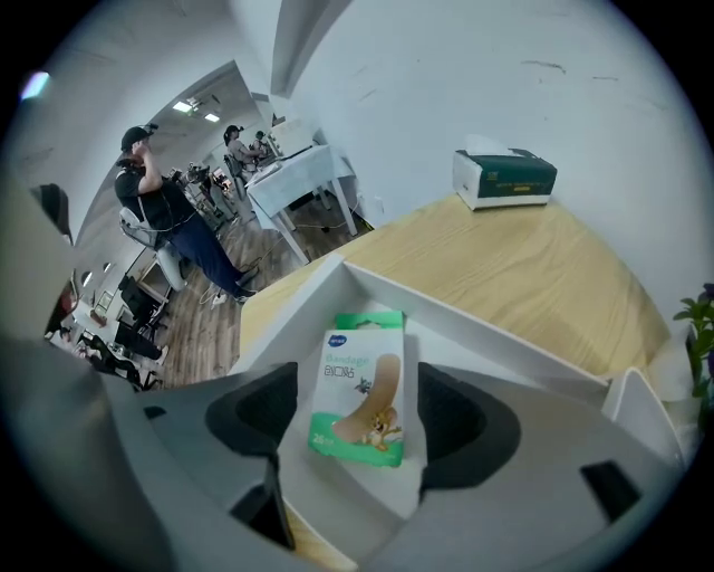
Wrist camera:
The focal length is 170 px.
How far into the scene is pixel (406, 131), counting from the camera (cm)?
Somewhere near 44.2 centimeters.
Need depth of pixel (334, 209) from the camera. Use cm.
That's 189.6 centimeters.
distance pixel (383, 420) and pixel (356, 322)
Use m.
Around 0.086 meters, point to point.
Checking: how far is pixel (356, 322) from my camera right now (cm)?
Its depth is about 15.7 centimeters.
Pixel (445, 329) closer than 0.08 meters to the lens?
nope
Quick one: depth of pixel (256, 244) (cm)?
210.3 centimeters from the camera.
